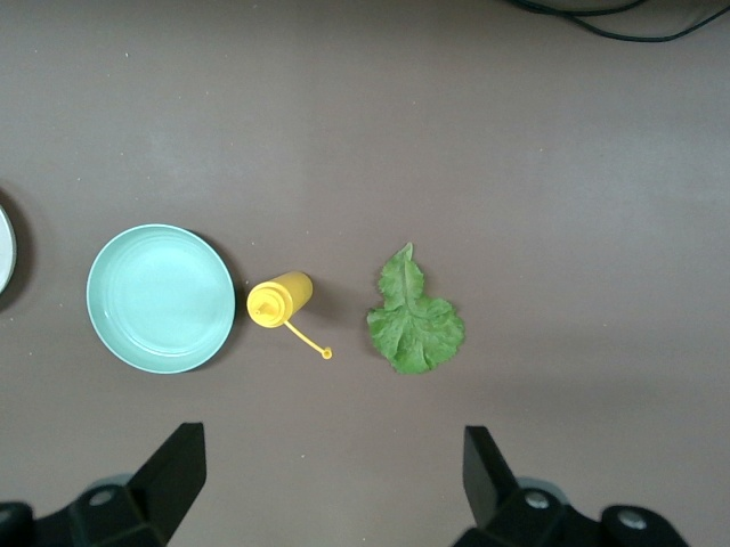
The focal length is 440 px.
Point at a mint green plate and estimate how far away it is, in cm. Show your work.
Location: (161, 296)
Endpoints: (160, 225), (160, 373)
Apparent span = 373 - 225 = 148 px
True span ≈ 19.7 cm
Distance = focal length * true span / apparent span = 440 * 19.7 / 148 = 58.6 cm
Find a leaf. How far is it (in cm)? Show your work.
Location: (416, 329)
Endpoints: (381, 276), (438, 364)
Apparent span = sqrt((438 - 381)^2 + (364 - 276)^2) = 105 px
True span ≈ 14.0 cm
Distance = focal length * true span / apparent span = 440 * 14.0 / 105 = 58.7 cm
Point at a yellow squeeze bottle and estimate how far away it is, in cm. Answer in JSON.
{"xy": [277, 299], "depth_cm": 44.0}
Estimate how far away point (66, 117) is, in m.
0.58
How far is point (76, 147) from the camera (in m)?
0.58
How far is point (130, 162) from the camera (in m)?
0.58
